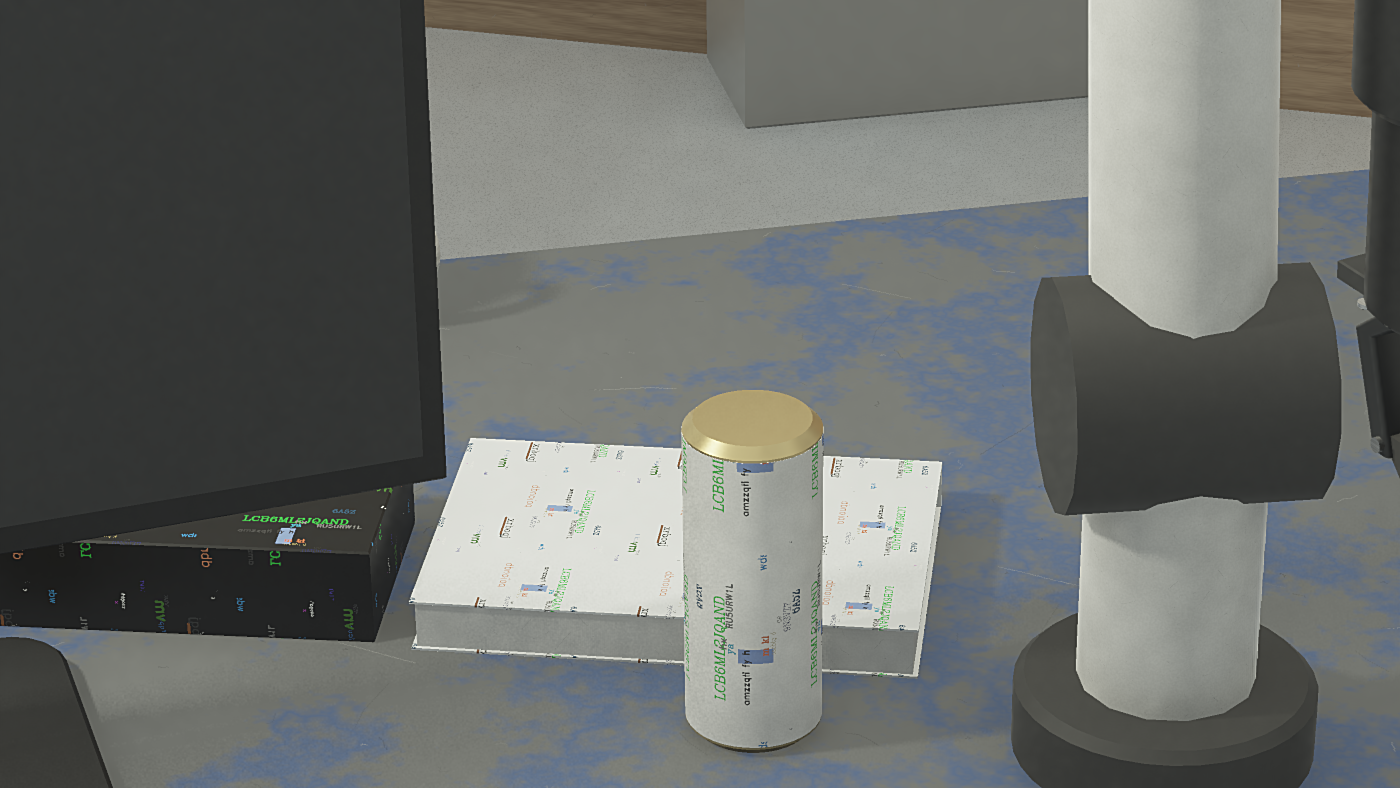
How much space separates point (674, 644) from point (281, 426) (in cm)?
19.4

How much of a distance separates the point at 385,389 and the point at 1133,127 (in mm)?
301

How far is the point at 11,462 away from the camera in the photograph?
1.359 metres

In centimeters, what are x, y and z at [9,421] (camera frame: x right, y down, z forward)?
(-25.1, 1.0, 135.2)

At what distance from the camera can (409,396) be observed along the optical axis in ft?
4.598

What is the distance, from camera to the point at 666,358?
1.723 metres

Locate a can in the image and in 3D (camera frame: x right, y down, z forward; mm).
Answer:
(752, 569), at (20, 65, 1385)

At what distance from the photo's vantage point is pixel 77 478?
1.371m

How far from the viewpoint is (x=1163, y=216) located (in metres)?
1.303

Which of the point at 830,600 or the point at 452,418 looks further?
the point at 452,418

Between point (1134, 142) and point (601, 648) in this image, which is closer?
point (1134, 142)

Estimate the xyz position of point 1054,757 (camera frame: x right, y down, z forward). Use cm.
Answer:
(13.2, 13.5, 138.5)

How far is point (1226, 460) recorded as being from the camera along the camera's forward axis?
1.320 m

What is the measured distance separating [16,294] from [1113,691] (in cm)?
42.8

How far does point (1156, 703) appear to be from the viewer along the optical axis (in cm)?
137.8

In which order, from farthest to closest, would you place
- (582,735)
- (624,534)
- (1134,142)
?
(624,534) → (582,735) → (1134,142)

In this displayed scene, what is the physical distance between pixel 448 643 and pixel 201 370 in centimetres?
18.7

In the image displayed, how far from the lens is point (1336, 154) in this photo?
13.042 feet
